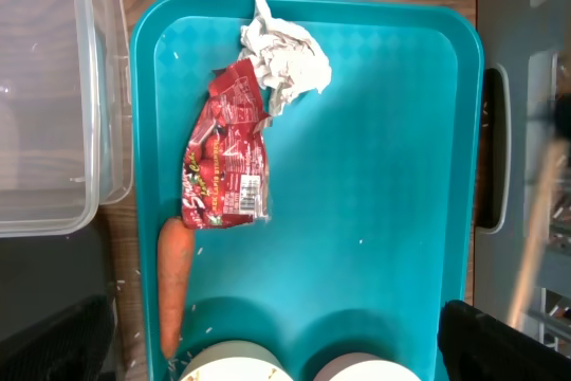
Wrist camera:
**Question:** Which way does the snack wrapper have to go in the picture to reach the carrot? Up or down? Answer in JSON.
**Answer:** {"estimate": "down"}

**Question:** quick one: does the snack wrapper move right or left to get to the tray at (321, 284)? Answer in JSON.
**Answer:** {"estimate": "right"}

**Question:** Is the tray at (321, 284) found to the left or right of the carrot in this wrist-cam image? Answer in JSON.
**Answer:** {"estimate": "right"}

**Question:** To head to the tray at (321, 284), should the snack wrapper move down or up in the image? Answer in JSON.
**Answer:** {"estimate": "down"}

